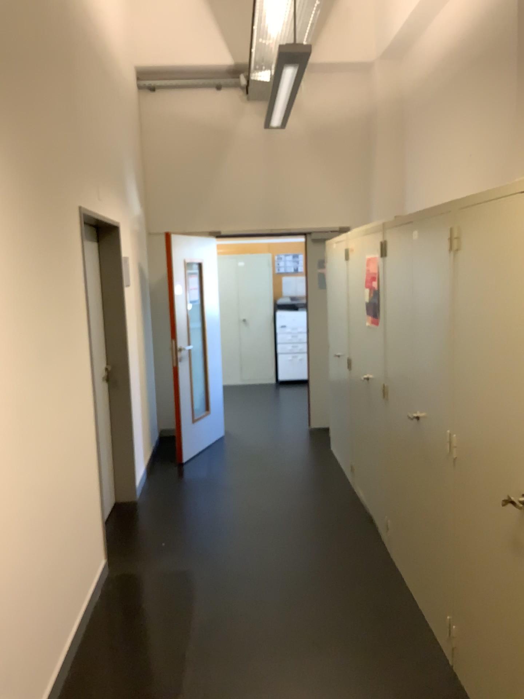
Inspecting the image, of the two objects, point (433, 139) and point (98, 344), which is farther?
point (433, 139)

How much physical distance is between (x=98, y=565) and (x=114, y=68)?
3.33 metres

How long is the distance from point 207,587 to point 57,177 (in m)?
2.18

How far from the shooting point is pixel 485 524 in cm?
199

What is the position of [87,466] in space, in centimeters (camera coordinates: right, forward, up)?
(-88, 296, -63)

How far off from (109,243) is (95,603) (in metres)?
2.35

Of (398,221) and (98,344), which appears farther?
(98,344)

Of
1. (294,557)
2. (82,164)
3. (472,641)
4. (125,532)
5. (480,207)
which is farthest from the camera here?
(125,532)

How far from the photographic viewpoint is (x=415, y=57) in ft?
16.2

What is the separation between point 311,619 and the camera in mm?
2773

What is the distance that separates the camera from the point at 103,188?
3.65 m

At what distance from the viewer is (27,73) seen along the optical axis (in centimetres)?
229

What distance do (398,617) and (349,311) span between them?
2.09 m

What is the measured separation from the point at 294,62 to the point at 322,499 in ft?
9.65

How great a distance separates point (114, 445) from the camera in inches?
164

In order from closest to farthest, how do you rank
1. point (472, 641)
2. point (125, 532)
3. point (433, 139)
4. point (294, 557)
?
point (472, 641) < point (294, 557) < point (125, 532) < point (433, 139)

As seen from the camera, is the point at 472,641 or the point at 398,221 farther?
the point at 398,221

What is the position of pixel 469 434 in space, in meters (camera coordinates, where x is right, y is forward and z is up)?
(0.75, 2.10, -0.33)

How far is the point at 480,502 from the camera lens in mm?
2033

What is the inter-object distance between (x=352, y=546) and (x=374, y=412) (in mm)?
808

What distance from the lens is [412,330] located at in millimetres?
2752

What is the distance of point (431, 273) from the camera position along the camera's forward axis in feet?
7.95

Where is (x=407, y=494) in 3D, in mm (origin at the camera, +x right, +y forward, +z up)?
(739, 2965, -773)
